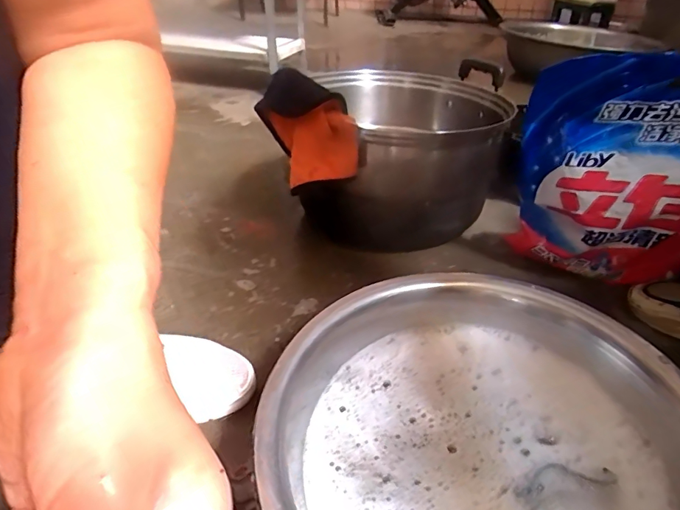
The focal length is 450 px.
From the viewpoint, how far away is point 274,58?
1.319m

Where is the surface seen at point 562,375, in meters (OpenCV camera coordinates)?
(0.221, 0.120, 0.422)

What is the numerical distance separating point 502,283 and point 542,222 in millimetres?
219

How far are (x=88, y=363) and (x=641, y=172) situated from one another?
595 millimetres

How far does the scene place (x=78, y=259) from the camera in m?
0.179

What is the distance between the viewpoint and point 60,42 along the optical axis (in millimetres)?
243

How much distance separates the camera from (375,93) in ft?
2.556

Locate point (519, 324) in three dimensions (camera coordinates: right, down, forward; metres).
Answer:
(0.192, 0.074, 0.458)

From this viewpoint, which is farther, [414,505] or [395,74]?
[395,74]

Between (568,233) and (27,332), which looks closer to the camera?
(27,332)

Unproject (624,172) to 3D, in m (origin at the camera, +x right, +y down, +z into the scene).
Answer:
(0.355, -0.103, 0.524)

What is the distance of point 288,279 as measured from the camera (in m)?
0.623

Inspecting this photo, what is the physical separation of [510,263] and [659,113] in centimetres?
27.1

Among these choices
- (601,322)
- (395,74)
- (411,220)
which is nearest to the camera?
(601,322)

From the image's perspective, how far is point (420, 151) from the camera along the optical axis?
64.6cm

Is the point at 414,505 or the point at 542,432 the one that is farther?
the point at 542,432

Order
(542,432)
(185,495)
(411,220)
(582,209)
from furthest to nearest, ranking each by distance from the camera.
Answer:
(411,220), (582,209), (542,432), (185,495)

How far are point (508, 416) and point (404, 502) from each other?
0.123 meters

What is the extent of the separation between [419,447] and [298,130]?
1.271 feet

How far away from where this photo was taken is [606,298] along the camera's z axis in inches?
23.09

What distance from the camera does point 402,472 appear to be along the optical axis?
0.345 metres

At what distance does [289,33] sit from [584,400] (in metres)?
1.499

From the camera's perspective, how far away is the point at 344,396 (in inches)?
15.99
